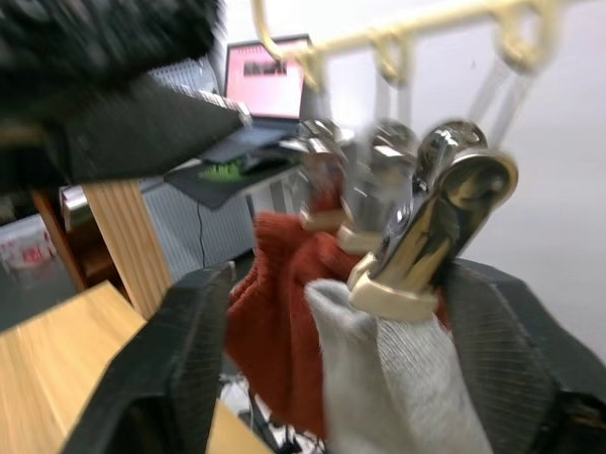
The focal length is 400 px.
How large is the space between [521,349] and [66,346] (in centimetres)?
44.9

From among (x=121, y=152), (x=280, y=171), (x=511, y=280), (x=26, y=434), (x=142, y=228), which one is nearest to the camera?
(x=511, y=280)

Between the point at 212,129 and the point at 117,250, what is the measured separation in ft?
1.10

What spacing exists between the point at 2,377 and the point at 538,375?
47.0 centimetres

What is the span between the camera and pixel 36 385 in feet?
1.17

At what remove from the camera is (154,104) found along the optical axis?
100 millimetres

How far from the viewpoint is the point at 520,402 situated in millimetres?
66

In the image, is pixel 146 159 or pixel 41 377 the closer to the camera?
pixel 146 159

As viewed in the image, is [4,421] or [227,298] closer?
[227,298]

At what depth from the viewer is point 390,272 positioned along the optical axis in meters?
0.09

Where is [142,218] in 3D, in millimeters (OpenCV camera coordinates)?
(-171, -9, 418)

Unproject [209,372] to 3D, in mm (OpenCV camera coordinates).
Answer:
(-18, 28, 76)

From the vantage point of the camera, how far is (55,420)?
12.51 inches

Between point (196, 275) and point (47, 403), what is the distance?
34.2 centimetres

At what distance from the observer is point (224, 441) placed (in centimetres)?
28.7

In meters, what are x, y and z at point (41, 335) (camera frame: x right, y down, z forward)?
(-0.286, 0.119, 0.423)

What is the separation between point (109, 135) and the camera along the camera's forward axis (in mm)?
99

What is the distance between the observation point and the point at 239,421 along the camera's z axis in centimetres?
30.1

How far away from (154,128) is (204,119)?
0.01 metres

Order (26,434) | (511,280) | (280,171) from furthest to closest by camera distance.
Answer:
1. (280,171)
2. (26,434)
3. (511,280)

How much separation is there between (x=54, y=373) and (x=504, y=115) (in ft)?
2.52

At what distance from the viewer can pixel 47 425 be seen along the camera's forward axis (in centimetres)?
31.4
